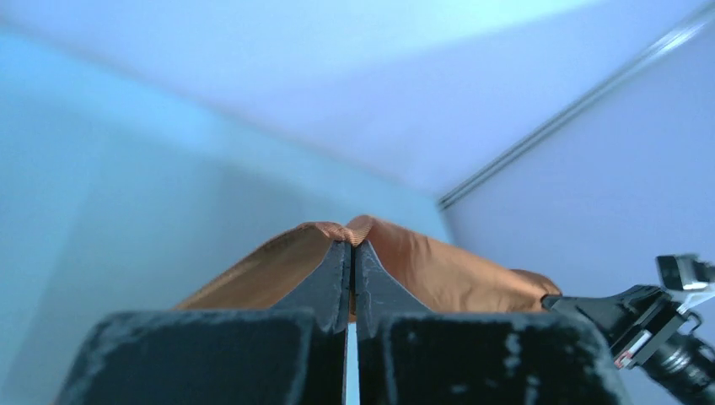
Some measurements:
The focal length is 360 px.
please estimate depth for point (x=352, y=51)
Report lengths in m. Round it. 0.73 meters
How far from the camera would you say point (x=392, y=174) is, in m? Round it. 1.07 meters
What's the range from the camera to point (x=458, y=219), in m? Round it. 1.19 meters
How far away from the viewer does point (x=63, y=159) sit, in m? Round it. 0.54 meters
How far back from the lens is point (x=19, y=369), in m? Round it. 0.39 meters
